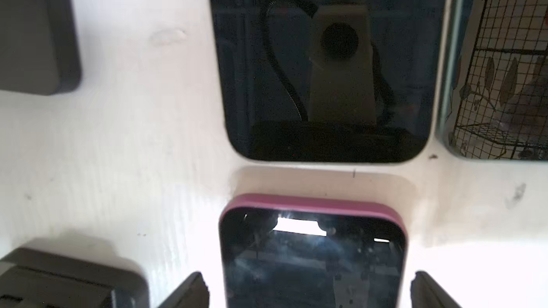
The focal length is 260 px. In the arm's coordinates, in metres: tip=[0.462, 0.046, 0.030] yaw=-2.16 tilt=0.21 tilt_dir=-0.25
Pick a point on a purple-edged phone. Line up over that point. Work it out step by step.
Purple-edged phone: pixel (314, 254)
Where the gripper would land: (308, 266)
Offset right in the image ~ 0.002 m
Offset up in the image ~ 0.005 m
Image right, in the arm's axes = (cos(yaw), sin(yaw)) = (cos(-2.16), sin(-2.16)) = (-0.556, -0.831)
Image up, in the arm's axes = (-sin(yaw), cos(yaw)) = (0.831, -0.556)
Move = offset right * image right + offset up * image up = 0.002 * (-0.556, -0.831) + 0.005 * (0.831, -0.556) = (0.003, -0.004) m
Goal = tip + move = (0.462, 0.046) + (0.003, -0.004) = (0.465, 0.042) m
Length of the move = sqrt(0.003**2 + (-0.004)**2) = 0.005 m
Lined up already (within 0.02 m)? 0.005 < 0.02, so yes
